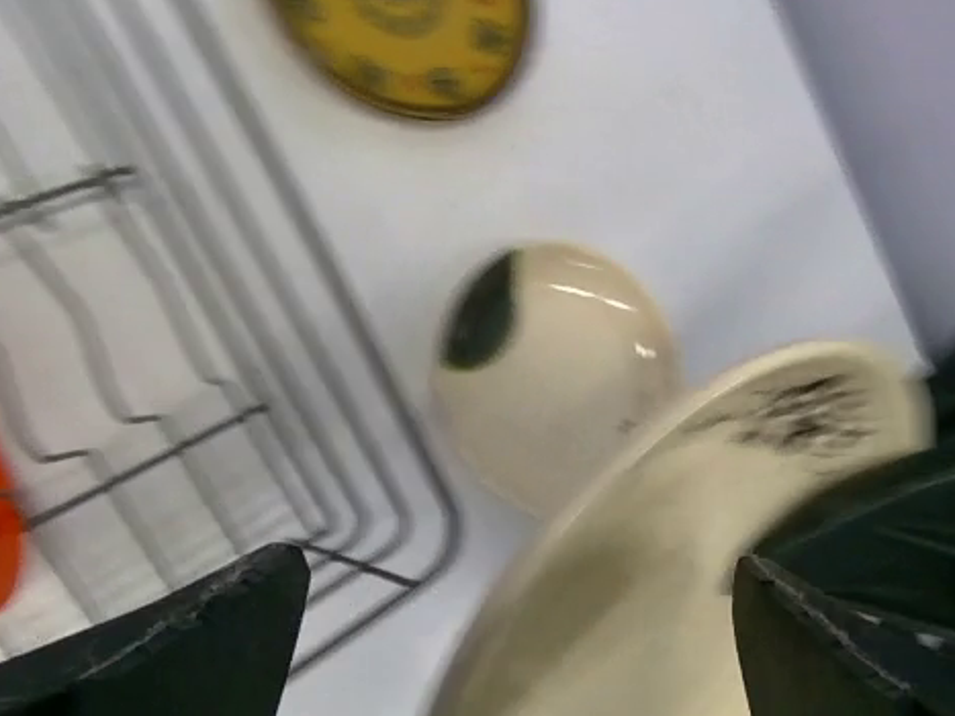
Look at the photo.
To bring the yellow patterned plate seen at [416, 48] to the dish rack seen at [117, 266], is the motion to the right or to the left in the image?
left
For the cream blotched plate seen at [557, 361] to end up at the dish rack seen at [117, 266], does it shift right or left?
left
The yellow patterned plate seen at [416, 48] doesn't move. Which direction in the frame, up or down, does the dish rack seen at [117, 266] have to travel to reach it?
up
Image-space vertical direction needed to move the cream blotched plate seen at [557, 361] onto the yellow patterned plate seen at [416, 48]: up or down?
up
